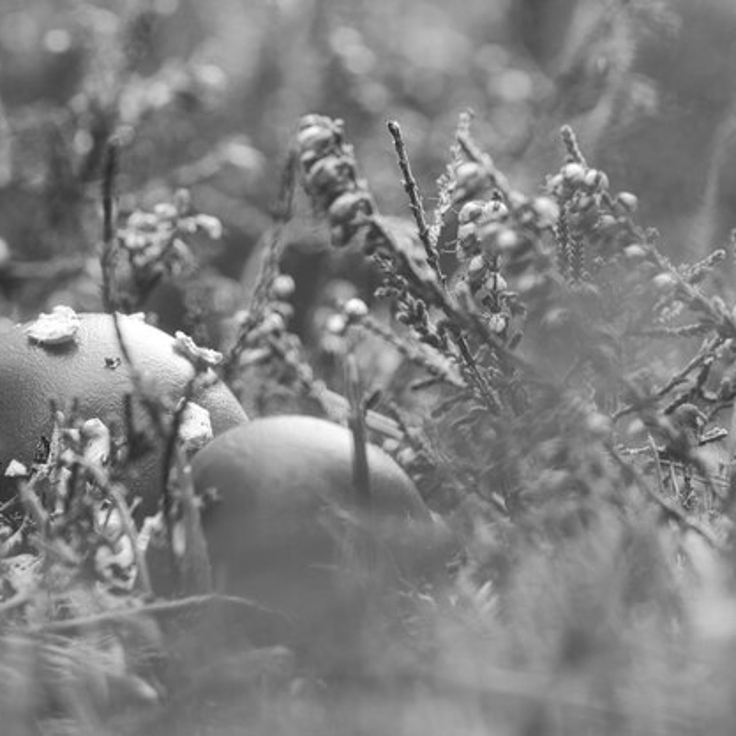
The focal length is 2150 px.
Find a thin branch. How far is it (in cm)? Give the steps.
Pixel: (108, 228)
Edge pixels: (108, 311), (112, 140)
Apparent size = sqrt((112 - 108)^2 + (311 - 140)^2) = 171 px
Physical size: about 3.5 cm
Depth = focal length * physical size / apparent size = 2150 * 3.5 / 171 = 44.0 cm
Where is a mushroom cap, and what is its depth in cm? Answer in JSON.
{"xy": [66, 385], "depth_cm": 54.4}
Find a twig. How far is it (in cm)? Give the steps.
Pixel: (165, 611)
Edge pixels: (34, 629), (281, 615)
Apparent size = sqrt((281 - 34)^2 + (629 - 615)^2) = 247 px
Physical size: about 4.9 cm
Depth = focal length * physical size / apparent size = 2150 * 4.9 / 247 = 42.7 cm
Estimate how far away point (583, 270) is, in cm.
51.2
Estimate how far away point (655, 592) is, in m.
0.399
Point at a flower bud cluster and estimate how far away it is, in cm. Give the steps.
Pixel: (488, 262)
Edge pixels: (482, 202), (495, 334)
Apparent size = sqrt((495 - 482)^2 + (334 - 202)^2) = 133 px
Physical size: about 3.2 cm
Depth = focal length * physical size / apparent size = 2150 * 3.2 / 133 = 51.7 cm
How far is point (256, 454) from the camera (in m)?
0.472
